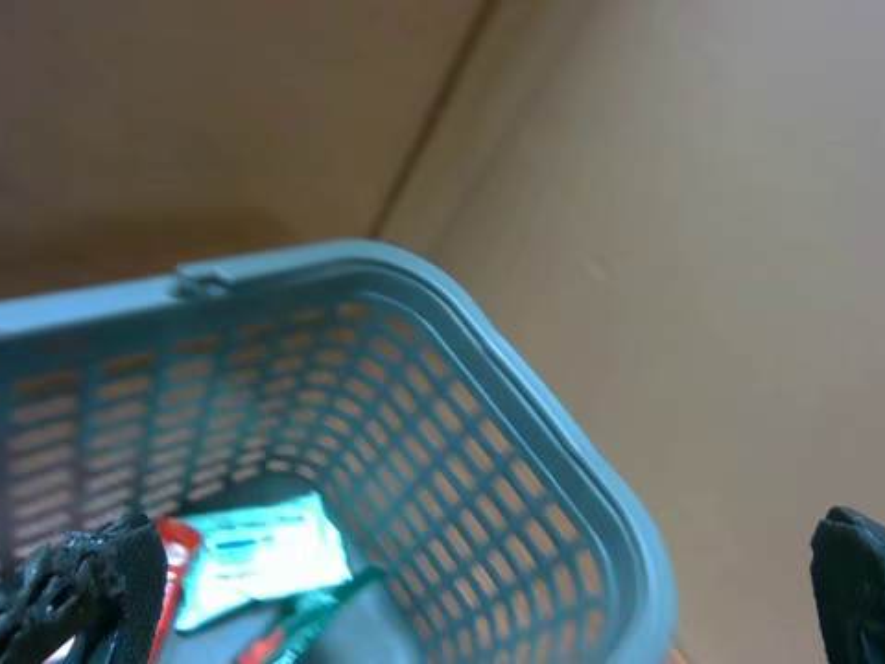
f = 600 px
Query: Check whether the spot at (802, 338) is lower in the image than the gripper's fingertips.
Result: No
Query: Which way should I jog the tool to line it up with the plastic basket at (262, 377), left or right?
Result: left
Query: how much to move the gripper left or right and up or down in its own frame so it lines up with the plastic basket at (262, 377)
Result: 161 millimetres to the left; 131 millimetres down
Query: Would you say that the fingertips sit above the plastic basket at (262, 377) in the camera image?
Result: No
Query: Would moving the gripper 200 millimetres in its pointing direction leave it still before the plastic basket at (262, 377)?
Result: Yes
